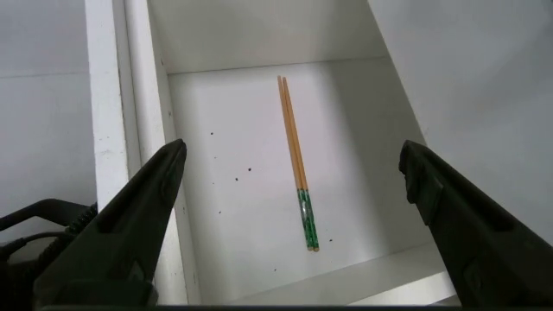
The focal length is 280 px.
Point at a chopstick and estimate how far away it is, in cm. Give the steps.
Location: (308, 219)
Edges: (282, 79), (313, 250)
Apparent size = √((313 - 282)² + (250 - 79)²) = 174 px
True size ≈ 22.3 cm
Depth = focal length · true size / apparent size = 280 · 22.3 / 174 = 35.9 cm
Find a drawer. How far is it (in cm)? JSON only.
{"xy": [191, 56], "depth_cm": 34.2}
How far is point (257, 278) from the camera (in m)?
0.30
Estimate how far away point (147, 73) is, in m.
0.21
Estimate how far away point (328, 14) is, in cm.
32.4
